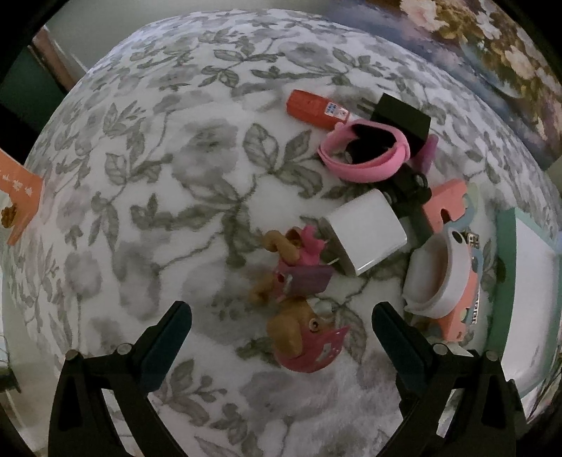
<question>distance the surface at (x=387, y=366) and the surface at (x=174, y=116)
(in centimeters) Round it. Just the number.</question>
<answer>28</answer>
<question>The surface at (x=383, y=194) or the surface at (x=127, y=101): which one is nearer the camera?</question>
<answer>surface at (x=383, y=194)</answer>
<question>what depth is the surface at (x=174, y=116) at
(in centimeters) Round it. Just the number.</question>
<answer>16</answer>
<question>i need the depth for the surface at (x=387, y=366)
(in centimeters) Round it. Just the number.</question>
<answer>12</answer>
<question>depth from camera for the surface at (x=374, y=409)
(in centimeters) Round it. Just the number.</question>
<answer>12</answer>
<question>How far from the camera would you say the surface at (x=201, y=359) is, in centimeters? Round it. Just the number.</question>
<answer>13</answer>
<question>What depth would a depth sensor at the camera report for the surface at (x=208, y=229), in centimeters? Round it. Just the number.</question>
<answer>14</answer>
